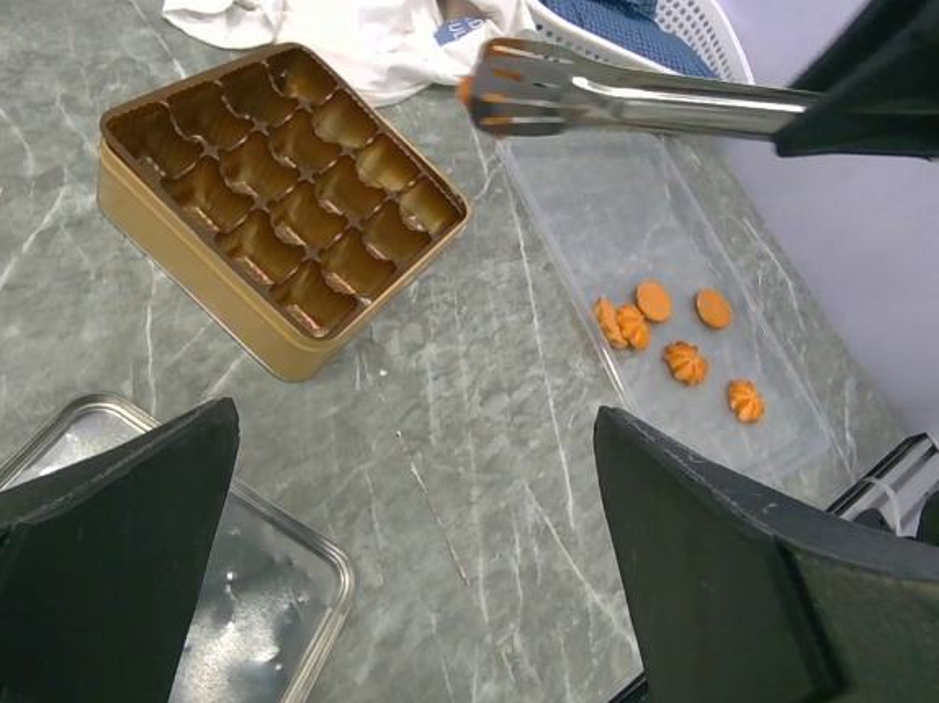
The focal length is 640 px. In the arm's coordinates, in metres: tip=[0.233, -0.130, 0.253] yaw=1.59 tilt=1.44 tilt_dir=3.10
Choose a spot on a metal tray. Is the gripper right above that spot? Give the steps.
Metal tray: pixel (275, 595)
Spot straight below the gripper: (221, 587)
Error right in the picture ≈ 0.029 m
Error up in the picture ≈ -0.002 m
Picture right, in the arm's axes = (cos(yaw), sin(yaw)) = (cos(1.59), sin(1.59)) = (-0.019, 1.000)
Picture up, in the arm's axes = (-sin(yaw), cos(yaw)) = (-1.000, -0.019)
Move = error right × picture right + error up × picture up = 0.029 × (-0.019, 1.000) + (-0.002) × (-1.000, -0.019) = (0.001, 0.029) m
Goal = tip + move = (0.233, -0.130) + (0.001, 0.029) = (0.234, -0.101) m
Distance to move = √(0.001² + 0.029²) = 0.029 m
Lined up (within 0.02 m)? 0.029 ≥ 0.02, so no
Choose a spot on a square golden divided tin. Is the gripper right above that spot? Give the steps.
Square golden divided tin: pixel (251, 174)
Spot straight below the gripper: (221, 587)
Error right in the picture ≈ -0.035 m, ignoring height (the point only appears right of the landing spot because of the viewpoint)
Error up in the picture ≈ 0.250 m
Picture right, in the arm's axes = (cos(yaw), sin(yaw)) = (cos(1.59), sin(1.59)) = (-0.019, 1.000)
Picture up, in the arm's axes = (-sin(yaw), cos(yaw)) = (-1.000, -0.019)
Move = error right × picture right + error up × picture up = -0.035 × (-0.019, 1.000) + 0.250 × (-1.000, -0.019) = (-0.249, -0.040) m
Goal = tip + move = (0.233, -0.130) + (-0.249, -0.040) = (-0.016, -0.170) m
Distance to move = √((-0.249)² + (-0.040)²) = 0.252 m
Lined up (within 0.02 m)? 0.252 ≥ 0.02, so no
